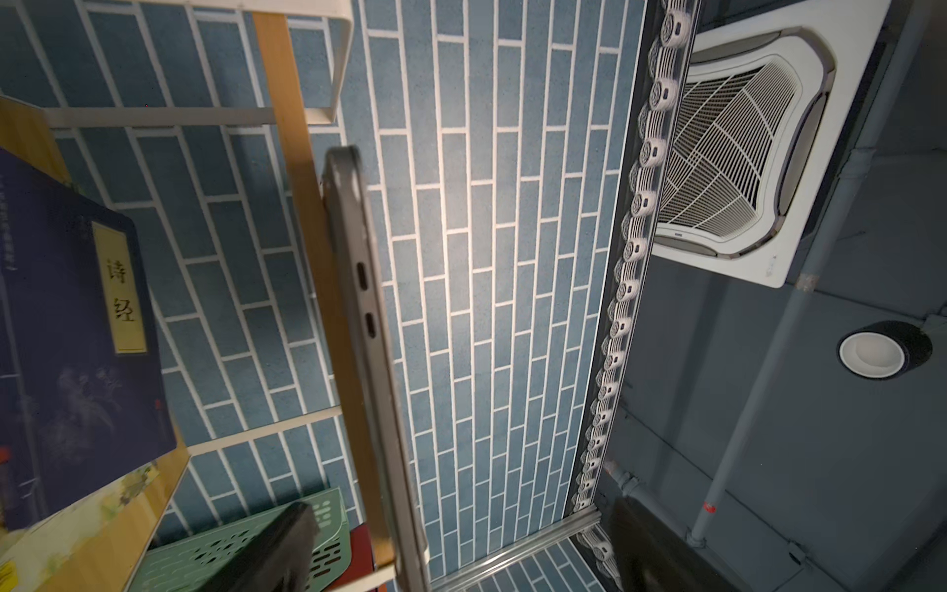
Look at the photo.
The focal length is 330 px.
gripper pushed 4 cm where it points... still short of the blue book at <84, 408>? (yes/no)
Yes.
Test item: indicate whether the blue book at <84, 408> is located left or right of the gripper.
left
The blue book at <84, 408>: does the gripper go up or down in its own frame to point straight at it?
Down.
